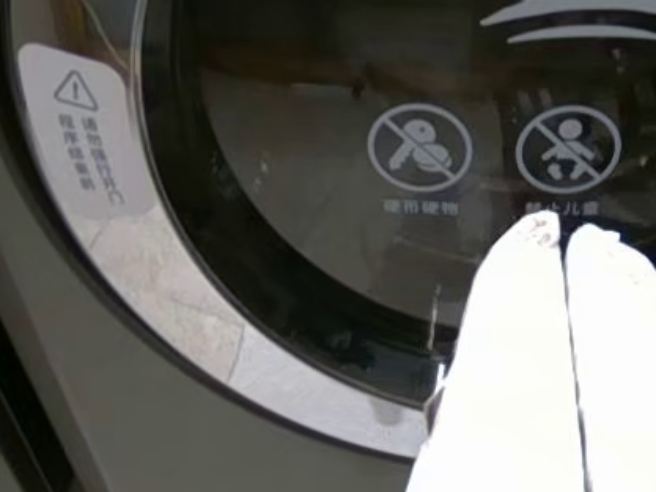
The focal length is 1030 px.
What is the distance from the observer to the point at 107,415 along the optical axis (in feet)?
2.284

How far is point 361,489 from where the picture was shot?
727 mm

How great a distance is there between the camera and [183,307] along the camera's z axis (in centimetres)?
60.4

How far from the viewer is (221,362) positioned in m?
0.628

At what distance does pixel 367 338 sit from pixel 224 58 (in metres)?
0.198

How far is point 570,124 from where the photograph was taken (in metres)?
0.528

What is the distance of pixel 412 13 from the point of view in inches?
19.50

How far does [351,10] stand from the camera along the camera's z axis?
19.59 inches

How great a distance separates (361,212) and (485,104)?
97mm

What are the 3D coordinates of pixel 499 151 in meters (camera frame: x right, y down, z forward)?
(0.093, -0.050, 0.540)

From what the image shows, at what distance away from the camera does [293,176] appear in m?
0.563

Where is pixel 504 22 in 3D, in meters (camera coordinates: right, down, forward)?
(0.087, -0.107, 0.494)

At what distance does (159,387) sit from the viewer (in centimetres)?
66.7

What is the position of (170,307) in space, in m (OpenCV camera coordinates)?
(-0.087, 0.036, 0.605)

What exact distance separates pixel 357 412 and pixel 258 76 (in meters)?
0.234
